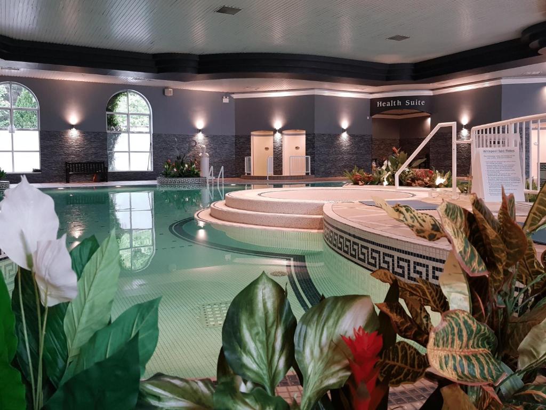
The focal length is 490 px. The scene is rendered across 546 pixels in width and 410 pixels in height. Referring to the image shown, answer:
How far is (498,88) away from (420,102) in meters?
2.92

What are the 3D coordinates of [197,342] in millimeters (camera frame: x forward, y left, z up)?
(2410, 373, -678)

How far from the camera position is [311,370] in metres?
0.50

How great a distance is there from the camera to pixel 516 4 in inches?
398

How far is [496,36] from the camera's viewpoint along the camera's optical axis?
1258cm

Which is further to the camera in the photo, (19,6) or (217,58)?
(217,58)

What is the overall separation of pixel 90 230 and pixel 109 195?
246 inches

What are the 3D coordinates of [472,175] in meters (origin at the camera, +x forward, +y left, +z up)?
(5.19, -2.12, 0.31)

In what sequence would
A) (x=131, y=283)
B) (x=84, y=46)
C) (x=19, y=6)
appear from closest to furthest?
(x=131, y=283) → (x=19, y=6) → (x=84, y=46)

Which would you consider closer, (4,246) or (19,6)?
(4,246)

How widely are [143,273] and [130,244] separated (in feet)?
4.63

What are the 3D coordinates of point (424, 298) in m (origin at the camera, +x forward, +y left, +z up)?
(0.60, -0.19, -0.11)

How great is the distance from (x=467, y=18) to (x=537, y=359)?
12154 mm

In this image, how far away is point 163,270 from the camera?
4004mm

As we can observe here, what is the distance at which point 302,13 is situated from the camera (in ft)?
34.9

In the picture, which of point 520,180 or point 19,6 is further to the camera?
point 19,6

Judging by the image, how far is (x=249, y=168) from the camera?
66.2 ft

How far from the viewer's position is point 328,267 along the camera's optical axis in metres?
4.19

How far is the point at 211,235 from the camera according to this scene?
5.90m

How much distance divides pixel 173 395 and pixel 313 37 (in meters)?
12.9

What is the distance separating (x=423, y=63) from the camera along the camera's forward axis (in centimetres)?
1550

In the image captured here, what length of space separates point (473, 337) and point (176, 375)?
5.73 ft

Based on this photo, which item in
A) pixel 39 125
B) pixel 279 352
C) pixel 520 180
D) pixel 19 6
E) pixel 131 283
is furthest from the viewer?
pixel 39 125
